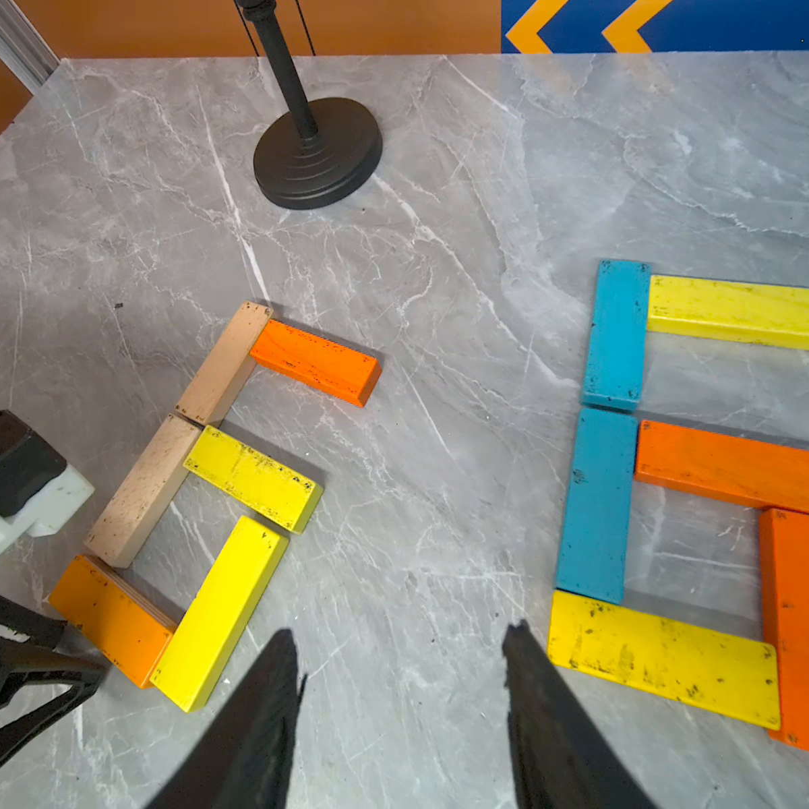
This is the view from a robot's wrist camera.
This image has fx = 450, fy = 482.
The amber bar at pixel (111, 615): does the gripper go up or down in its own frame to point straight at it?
Down.
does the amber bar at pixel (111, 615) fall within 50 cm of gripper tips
Yes.
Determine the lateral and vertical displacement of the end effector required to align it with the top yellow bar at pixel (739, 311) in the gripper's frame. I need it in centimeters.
18.9 cm right, 1.3 cm up.
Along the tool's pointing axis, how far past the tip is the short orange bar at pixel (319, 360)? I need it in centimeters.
About 21.7 cm.
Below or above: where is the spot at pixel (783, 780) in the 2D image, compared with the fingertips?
Below.
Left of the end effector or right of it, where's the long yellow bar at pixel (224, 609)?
Left.
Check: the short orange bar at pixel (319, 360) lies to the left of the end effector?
Yes.
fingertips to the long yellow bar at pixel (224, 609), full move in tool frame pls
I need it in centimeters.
9.9 cm left, 12.2 cm down, 11.1 cm forward.
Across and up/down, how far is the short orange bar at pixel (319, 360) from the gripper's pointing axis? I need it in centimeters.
5.8 cm left, 2.7 cm down.
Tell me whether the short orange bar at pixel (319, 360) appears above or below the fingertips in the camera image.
Above.
